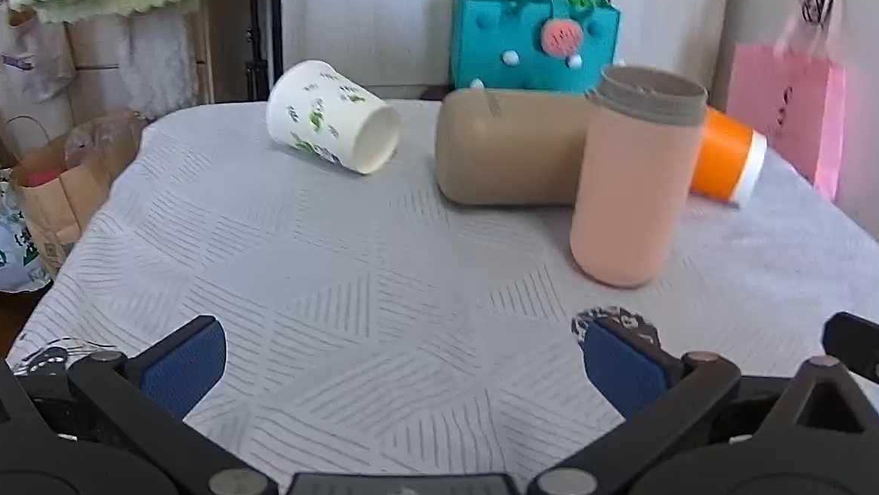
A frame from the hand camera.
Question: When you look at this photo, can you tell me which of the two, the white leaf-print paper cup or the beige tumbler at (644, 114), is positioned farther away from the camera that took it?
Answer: The white leaf-print paper cup.

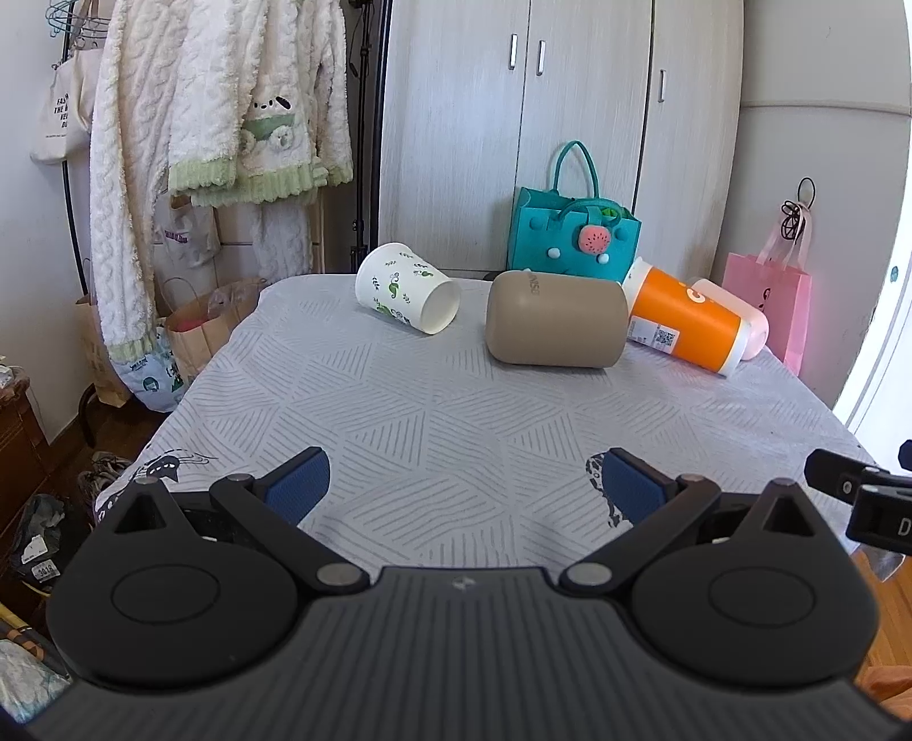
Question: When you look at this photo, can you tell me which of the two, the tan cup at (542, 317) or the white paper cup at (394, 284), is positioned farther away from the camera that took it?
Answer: The white paper cup.

